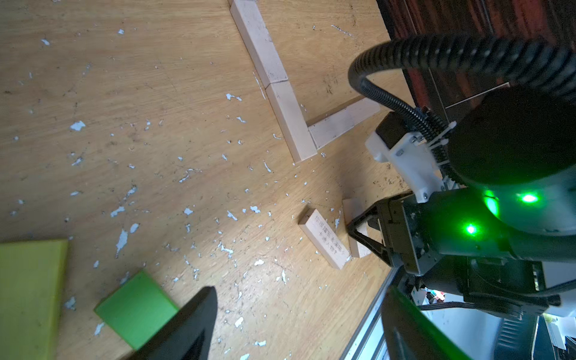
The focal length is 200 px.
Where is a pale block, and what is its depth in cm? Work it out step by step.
Location: (316, 229)
Edges: (305, 214), (344, 264)
Span in the image = √((344 − 305)² + (264 − 214)²) = 63 px
Actual span ≈ 7.8 cm
Distance from the camera = focal length × actual span / span in the image = 200 × 7.8 / 63 = 24.8 cm
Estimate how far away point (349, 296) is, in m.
0.265
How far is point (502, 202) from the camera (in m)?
0.109
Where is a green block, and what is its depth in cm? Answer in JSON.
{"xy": [139, 309], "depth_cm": 13.4}
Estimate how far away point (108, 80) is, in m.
0.155
